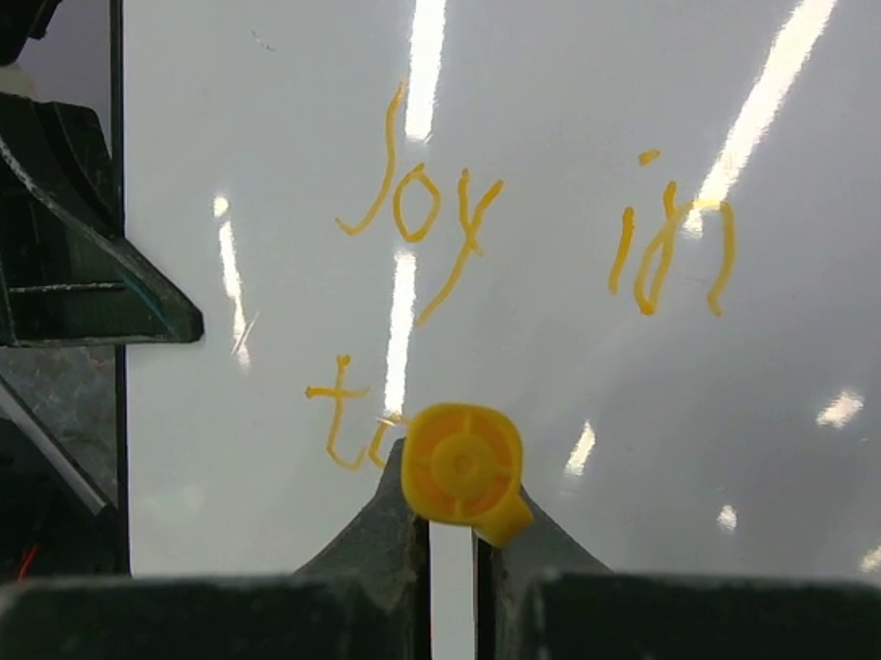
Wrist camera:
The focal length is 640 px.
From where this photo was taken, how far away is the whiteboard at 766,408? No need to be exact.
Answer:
18 centimetres
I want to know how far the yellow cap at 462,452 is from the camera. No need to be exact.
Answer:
7 centimetres
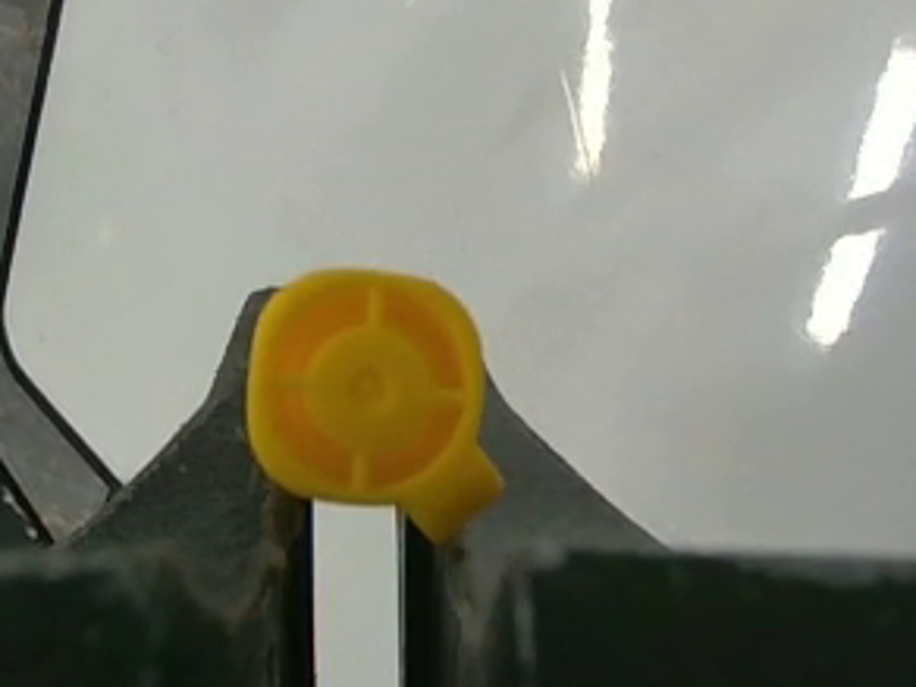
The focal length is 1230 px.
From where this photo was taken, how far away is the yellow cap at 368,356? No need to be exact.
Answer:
8 centimetres
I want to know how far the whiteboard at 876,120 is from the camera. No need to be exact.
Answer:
23 centimetres
